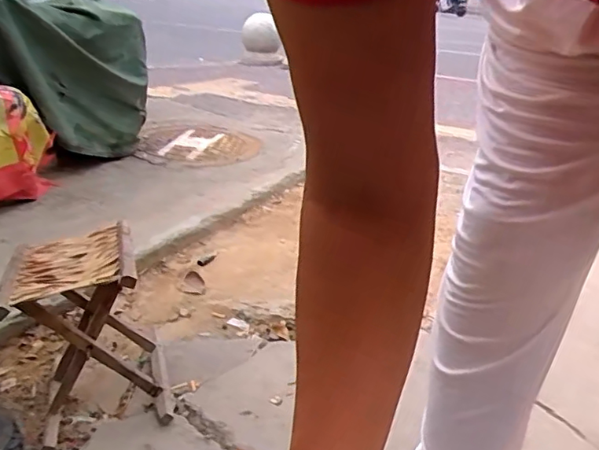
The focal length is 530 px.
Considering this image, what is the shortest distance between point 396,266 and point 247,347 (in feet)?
3.001

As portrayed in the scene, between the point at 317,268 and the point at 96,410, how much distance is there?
0.843 metres

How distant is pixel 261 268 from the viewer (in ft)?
5.001

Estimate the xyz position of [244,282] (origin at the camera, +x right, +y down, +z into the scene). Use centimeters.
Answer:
(-15.4, 16.1, 147.1)

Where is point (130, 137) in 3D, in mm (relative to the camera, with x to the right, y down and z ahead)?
(-742, -382, 2320)

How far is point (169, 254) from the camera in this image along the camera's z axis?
1593 millimetres

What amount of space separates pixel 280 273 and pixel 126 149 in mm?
1131

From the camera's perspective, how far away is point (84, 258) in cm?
98.8

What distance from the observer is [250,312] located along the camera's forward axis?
1357 millimetres

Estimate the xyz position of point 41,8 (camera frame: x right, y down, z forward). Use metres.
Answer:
(-0.892, -0.746, 1.836)

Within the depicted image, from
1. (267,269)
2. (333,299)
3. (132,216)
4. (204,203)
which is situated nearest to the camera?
(333,299)

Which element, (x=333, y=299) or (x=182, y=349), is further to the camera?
(x=182, y=349)

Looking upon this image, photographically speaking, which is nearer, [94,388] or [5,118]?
[94,388]

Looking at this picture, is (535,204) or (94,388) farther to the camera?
(94,388)

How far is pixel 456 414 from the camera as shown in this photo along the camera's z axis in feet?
1.970

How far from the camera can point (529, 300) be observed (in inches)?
20.08

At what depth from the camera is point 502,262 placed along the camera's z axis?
507mm

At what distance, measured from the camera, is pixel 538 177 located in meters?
0.479

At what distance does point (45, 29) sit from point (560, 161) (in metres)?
2.418

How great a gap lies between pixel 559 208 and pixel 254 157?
2.018 metres

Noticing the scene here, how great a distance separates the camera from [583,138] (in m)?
0.460

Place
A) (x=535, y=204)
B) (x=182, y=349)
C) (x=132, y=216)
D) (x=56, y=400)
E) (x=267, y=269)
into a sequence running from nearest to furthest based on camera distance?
(x=535, y=204) → (x=56, y=400) → (x=182, y=349) → (x=267, y=269) → (x=132, y=216)

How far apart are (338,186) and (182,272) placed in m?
1.289
